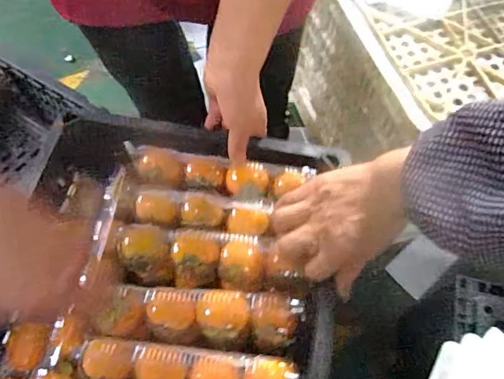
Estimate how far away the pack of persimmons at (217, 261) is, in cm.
46.1
